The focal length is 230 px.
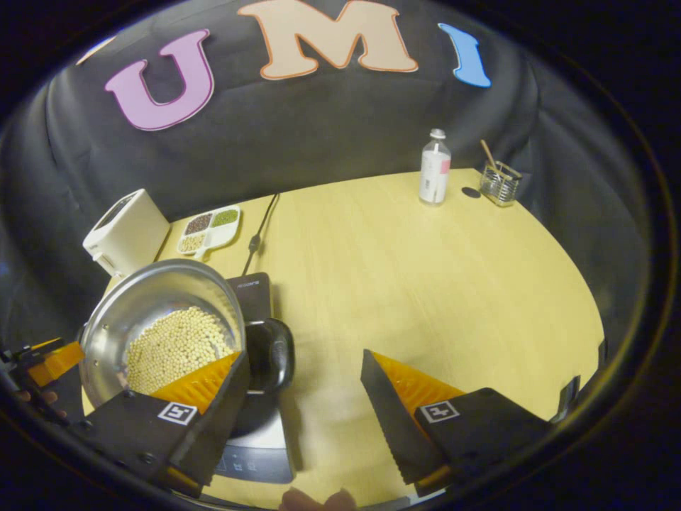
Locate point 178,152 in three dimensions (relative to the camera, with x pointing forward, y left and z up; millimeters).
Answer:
(381, 366, 282)

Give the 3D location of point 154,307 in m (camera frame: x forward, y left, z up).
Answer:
(0.243, 0.267, -0.087)

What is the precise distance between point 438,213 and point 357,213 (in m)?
0.184

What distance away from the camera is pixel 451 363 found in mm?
252

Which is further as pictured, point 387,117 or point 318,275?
point 387,117

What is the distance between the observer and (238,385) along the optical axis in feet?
0.333

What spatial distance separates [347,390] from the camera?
0.242 metres

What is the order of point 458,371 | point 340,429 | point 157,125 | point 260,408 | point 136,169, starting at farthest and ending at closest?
point 136,169 > point 157,125 > point 458,371 > point 340,429 > point 260,408

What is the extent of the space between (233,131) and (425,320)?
0.566 m

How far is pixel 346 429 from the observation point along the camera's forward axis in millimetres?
201

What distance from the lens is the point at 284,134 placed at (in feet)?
1.475

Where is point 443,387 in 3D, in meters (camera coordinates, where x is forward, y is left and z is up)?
(0.091, -0.057, -0.075)

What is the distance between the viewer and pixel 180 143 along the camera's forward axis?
366 millimetres

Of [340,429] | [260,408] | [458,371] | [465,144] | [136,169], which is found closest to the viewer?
[260,408]

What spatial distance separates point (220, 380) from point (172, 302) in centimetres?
23.8

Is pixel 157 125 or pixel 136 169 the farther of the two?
pixel 136 169

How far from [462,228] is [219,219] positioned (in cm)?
55.7

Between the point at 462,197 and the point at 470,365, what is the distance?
1.467 ft

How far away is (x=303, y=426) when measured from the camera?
205 mm

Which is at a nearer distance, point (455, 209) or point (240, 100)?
point (240, 100)

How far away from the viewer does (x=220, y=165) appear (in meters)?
0.458

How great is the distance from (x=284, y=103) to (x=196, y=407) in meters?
0.561

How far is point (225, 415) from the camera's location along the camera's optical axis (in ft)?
0.239
